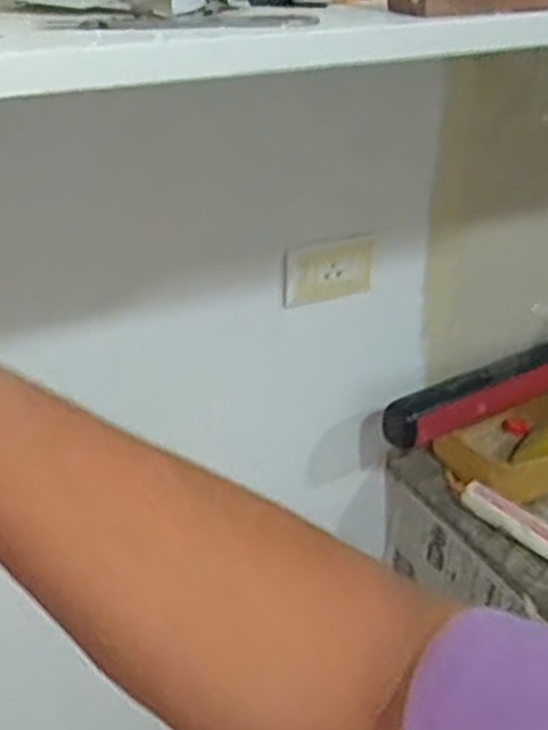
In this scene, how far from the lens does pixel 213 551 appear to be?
31.6cm

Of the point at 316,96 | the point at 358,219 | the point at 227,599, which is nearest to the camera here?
the point at 227,599

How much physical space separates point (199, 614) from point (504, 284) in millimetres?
1102

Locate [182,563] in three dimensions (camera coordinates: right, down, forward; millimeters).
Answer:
(-35, 73, 311)

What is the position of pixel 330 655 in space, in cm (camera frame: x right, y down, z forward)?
(2.0, 10.7, 32.2)

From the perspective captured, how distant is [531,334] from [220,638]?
113.0cm

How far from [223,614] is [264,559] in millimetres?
26

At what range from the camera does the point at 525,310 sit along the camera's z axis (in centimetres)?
133.4

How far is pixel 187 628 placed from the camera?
0.309 meters

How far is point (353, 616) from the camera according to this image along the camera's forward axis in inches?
13.08

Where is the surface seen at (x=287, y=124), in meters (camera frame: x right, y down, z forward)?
(0.015, -0.259, 0.853)

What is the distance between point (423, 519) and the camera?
120.5cm

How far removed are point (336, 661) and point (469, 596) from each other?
2.945 feet

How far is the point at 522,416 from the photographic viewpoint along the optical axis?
1.240 m

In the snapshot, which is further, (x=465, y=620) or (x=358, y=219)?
(x=358, y=219)

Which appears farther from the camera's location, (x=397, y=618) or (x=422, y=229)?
(x=422, y=229)

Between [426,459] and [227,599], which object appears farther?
[426,459]

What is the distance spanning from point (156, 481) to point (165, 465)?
11 mm

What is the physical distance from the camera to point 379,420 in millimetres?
1115

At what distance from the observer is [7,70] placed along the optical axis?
0.360m

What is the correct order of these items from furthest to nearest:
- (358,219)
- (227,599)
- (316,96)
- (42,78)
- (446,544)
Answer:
(446,544) → (358,219) → (316,96) → (42,78) → (227,599)

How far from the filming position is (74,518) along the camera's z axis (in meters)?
0.299
